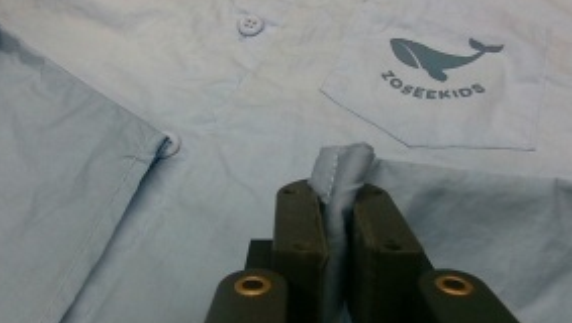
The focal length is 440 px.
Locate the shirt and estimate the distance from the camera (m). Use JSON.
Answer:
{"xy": [168, 67], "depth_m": 0.196}

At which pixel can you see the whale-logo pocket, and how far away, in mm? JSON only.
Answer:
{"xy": [437, 67], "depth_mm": 194}

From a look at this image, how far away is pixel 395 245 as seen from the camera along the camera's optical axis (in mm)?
78

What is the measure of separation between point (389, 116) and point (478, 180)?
0.044 meters

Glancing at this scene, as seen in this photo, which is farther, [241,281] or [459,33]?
[459,33]

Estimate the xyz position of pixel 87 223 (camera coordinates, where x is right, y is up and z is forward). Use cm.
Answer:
(-6.8, -2.1, 15.0)

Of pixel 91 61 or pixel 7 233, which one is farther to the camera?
pixel 91 61

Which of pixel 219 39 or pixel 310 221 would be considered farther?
pixel 219 39

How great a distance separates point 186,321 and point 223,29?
0.136 metres

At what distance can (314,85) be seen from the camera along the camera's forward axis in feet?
0.616

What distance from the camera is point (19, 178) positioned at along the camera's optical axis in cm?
16.2

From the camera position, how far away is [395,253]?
0.247ft

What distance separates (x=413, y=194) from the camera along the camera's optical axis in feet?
0.480

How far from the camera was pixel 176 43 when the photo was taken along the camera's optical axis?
8.04 inches

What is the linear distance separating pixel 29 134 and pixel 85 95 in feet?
0.088

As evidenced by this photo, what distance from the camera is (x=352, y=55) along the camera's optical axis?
0.651 ft

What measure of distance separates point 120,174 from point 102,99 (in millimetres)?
41

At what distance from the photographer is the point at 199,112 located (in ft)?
0.588

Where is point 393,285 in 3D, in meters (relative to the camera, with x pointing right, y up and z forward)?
(0.019, -0.022, 0.075)
